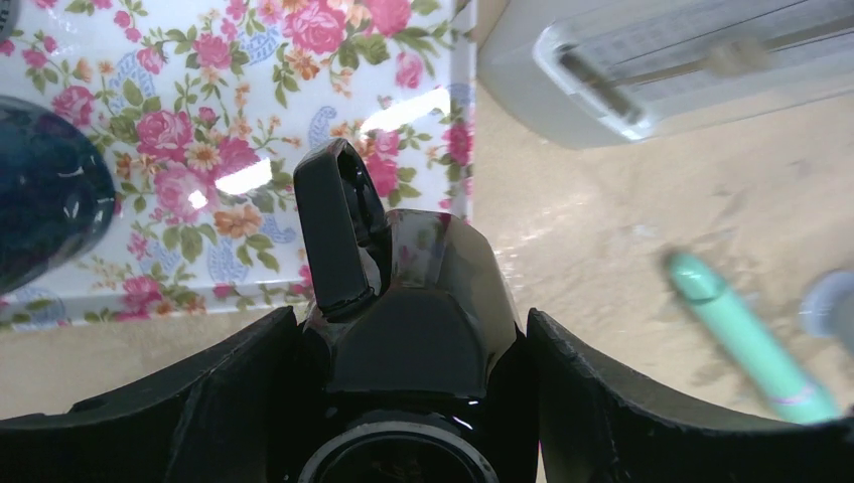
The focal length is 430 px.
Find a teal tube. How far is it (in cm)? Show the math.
Position in the image: (799, 397)
Edge pixels: (733, 356), (765, 327)
Size in the image = sqrt((765 - 733)**2 + (356 - 327)**2) = 43 px
Actual size ~ 3.4 cm
Depth = focal length * actual size / size in the image = 430 * 3.4 / 43 = 34.0 cm
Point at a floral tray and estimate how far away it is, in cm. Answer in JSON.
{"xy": [202, 86], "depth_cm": 22.5}
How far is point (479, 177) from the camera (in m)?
0.28
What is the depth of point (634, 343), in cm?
34.9
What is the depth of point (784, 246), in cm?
35.4
